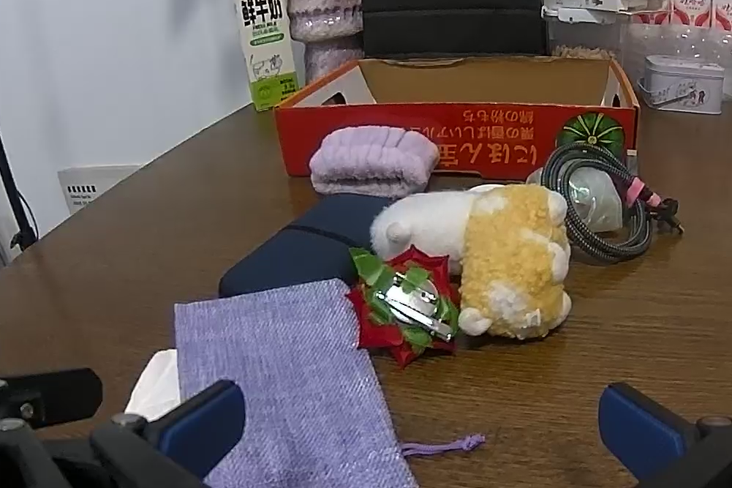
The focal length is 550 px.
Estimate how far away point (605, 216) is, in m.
0.357
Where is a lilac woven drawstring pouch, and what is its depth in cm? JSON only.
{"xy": [318, 458], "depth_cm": 21.9}
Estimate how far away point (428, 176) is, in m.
0.440
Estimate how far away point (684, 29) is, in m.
0.658
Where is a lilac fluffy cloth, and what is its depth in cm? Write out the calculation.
Position in the image: (371, 161)
Edge pixels: (312, 158), (435, 164)
Span in pixels = √((435 − 312)² + (164 − 158)²) = 123 px
Real span ≈ 10.4 cm
Depth = focal length × real span ÷ span in pixels = 550 × 10.4 ÷ 123 = 46.5 cm
